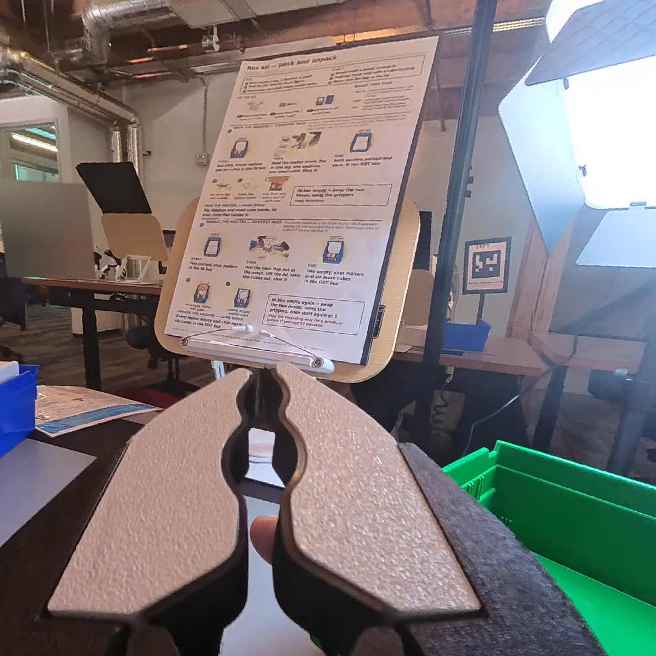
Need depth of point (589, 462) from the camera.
265.2 centimetres from the camera.

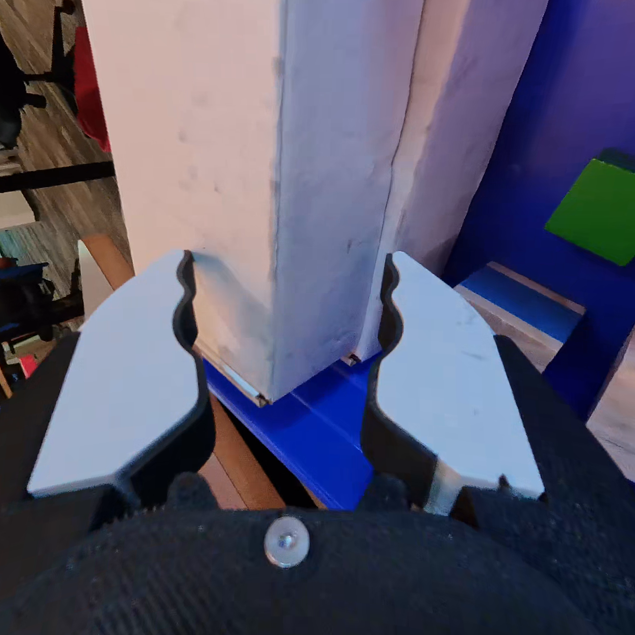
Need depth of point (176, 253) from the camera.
11.5 centimetres from the camera.

